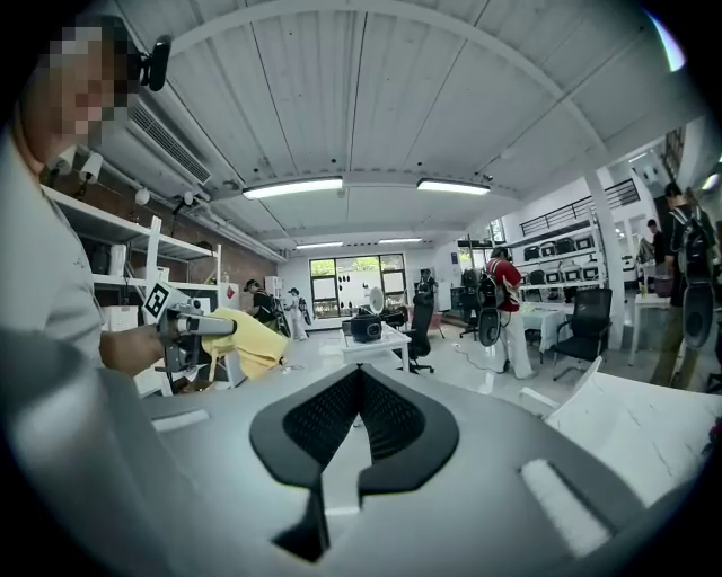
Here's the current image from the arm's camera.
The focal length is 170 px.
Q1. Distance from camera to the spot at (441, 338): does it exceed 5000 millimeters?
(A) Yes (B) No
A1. B

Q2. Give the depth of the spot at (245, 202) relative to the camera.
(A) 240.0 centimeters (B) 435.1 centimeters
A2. A

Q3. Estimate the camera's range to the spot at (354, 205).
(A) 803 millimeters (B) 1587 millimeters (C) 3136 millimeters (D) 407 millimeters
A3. C

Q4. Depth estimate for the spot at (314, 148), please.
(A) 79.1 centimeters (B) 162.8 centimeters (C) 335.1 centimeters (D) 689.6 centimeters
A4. B

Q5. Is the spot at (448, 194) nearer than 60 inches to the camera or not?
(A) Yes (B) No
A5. B

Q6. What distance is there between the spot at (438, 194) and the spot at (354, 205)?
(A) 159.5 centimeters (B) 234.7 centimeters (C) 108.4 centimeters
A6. A

